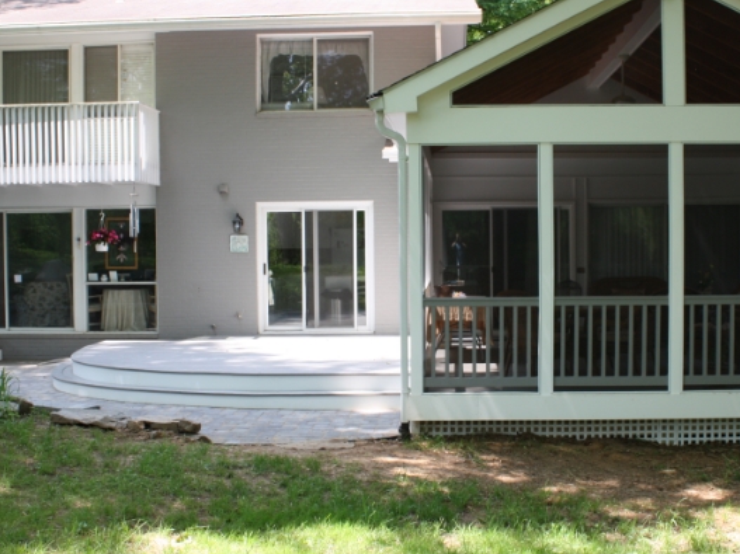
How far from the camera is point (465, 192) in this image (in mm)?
14494

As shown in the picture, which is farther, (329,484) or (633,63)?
(633,63)

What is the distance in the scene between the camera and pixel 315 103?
15644 millimetres

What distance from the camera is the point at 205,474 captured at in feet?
24.4

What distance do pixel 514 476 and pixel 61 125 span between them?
10766 mm

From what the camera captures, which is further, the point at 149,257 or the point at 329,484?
the point at 149,257

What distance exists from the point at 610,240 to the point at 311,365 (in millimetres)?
5108

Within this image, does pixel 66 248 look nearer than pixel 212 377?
No

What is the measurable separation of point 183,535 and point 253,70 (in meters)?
11.1

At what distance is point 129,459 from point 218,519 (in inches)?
73.7

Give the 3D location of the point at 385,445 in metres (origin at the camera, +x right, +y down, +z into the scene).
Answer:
(0.15, 1.57, 8.85)

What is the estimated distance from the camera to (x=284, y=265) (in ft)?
51.4

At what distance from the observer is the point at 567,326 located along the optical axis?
32.8 ft

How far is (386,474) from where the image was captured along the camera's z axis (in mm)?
7631

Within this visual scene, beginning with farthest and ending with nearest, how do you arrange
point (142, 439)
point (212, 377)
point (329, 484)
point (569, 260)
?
point (569, 260), point (212, 377), point (142, 439), point (329, 484)

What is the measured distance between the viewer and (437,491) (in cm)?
703

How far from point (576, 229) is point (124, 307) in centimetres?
766

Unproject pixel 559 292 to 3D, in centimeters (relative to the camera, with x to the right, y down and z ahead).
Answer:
(254, 21, 1264)

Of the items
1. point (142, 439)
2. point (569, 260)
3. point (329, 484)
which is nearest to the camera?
point (329, 484)

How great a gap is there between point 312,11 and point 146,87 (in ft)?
10.4

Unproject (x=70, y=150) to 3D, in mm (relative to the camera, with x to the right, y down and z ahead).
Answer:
(-4755, -2010, 15514)

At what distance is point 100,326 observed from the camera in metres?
16.5

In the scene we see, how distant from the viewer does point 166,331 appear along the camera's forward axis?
629 inches
